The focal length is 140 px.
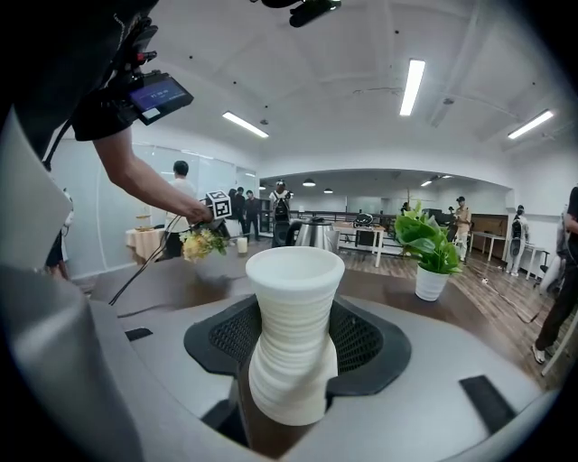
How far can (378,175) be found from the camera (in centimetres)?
365.8

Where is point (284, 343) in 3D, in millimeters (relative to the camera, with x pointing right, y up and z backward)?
(-8, -75, -76)

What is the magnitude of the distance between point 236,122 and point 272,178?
7.389 feet

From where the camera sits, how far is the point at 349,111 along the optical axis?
2.58 meters

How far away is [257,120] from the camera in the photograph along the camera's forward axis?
302.2 cm

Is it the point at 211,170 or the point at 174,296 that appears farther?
the point at 211,170

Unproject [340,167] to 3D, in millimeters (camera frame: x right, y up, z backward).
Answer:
(1166, 1649, -3246)

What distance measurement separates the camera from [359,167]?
3.03 metres

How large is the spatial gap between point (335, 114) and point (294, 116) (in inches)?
41.71

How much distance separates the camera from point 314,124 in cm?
311.6

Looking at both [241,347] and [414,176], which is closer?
[241,347]

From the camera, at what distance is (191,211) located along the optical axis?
0.38 metres

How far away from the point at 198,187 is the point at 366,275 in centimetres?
369.7

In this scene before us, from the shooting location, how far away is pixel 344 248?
342.1 cm

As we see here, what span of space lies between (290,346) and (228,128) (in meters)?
4.54

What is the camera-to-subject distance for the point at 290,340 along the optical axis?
7.5cm

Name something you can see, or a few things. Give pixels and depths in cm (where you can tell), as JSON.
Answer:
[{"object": "potted plant", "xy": [424, 249]}, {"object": "flowers", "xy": [203, 243], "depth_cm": 39.9}, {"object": "vase", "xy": [293, 334], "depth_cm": 7.3}]
